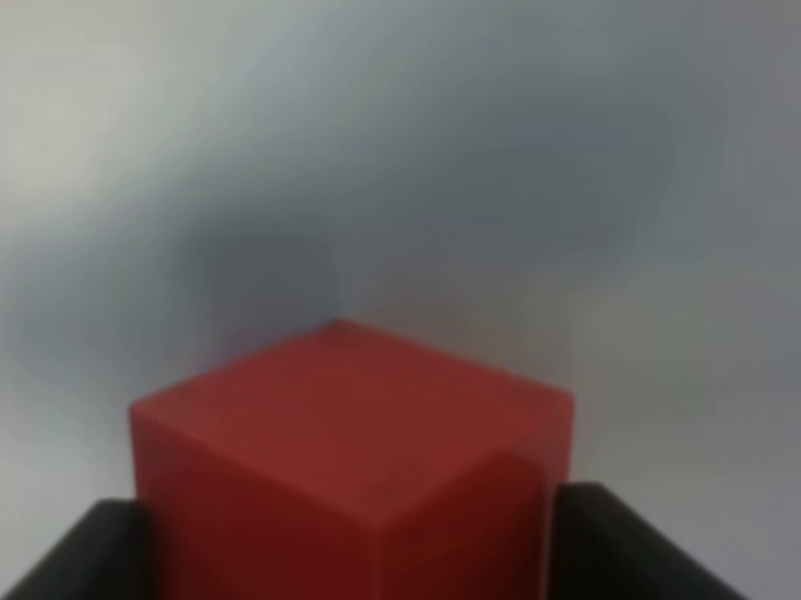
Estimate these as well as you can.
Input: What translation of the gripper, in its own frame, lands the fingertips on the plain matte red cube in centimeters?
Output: 0.1 centimeters right, then 1.5 centimeters up, then 1.1 centimeters back
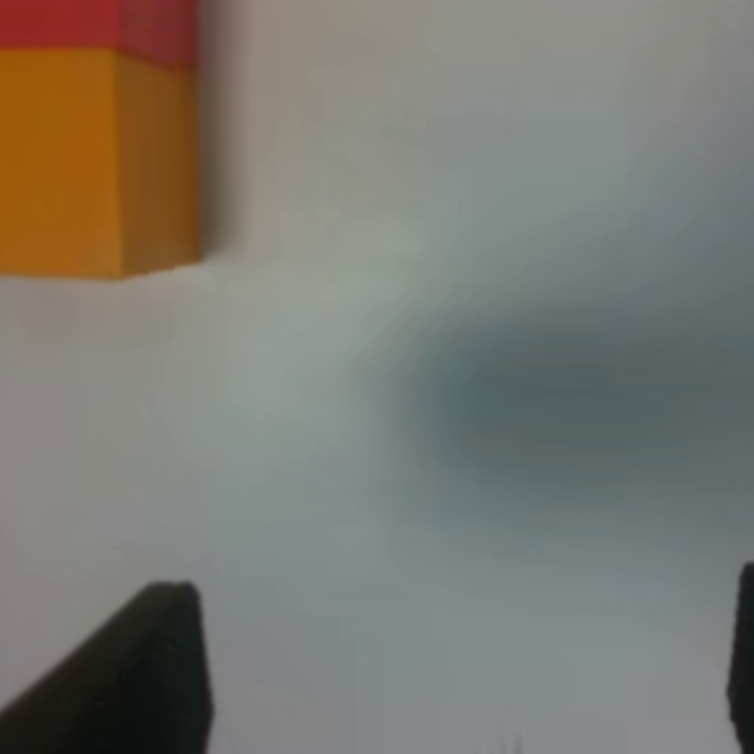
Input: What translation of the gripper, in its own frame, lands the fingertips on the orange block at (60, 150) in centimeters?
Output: 6.7 centimeters left, then 4.5 centimeters up, then 8.0 centimeters forward
